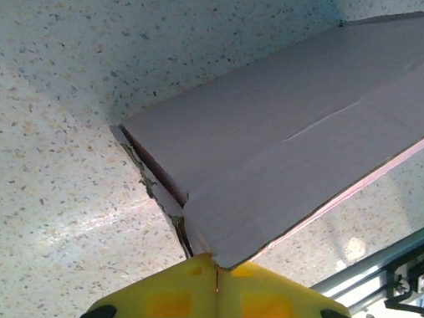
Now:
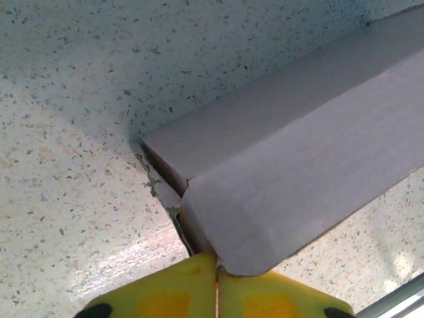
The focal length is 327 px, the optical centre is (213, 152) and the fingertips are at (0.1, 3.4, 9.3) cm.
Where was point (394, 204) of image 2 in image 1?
[350, 196]
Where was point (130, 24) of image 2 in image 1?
[122, 8]
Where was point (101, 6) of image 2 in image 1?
out of view
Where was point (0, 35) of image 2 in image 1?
out of view
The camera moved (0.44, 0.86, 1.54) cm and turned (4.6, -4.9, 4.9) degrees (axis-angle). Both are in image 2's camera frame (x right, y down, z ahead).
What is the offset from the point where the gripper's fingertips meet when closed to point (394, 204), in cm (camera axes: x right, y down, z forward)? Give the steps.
Match in image 1: (350, 196)
Lens distortion: small
With the camera's turn undone = (350, 196) rotated by (-4.6, 4.9, -4.9) degrees = (391, 212)
Parallax in y = 212 - 204 = 8 px, too small to triangulate
Depth ≈ 29.3 cm
Right of the camera ≈ 16.4 cm
Down from the camera ≈ 4.7 cm
From the fingertips = (right, down, depth) - fingertips = (16.4, 4.7, 29.3) - (0.1, 3.4, 9.3) = (16.3, 1.3, 20.0) cm
Between the fingers? no
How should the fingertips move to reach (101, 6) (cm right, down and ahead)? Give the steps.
Match in image 1: out of view, so can't triangulate
Depth ≈ 19.0 cm
Right of the camera = (x - centre x) * depth / focal length = (101 - 213) * 19.0 / 327 = -6.5 cm
Down from the camera = (y - centre y) * depth / focal length = (6 - 152) * 19.0 / 327 = -8.5 cm
From the fingertips = (right, down, depth) - fingertips = (-6.5, -8.5, 19.0) - (0.1, 3.4, 9.3) = (-6.6, -11.9, 9.7) cm
Between the fingers? no
